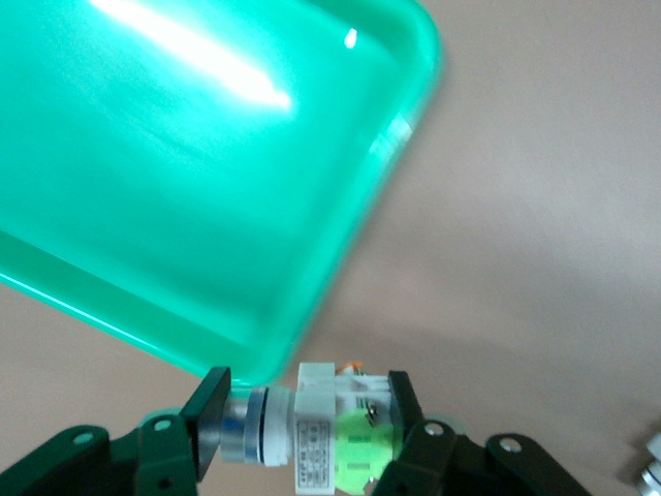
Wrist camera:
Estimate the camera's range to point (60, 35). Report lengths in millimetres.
235 millimetres

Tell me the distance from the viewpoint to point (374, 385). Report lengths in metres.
0.146 metres

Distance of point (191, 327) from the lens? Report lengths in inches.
10.8 inches

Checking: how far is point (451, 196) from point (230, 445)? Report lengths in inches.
7.2 inches

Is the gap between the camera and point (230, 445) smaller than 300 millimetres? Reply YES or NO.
YES

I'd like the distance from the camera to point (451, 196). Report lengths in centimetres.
24.6 centimetres

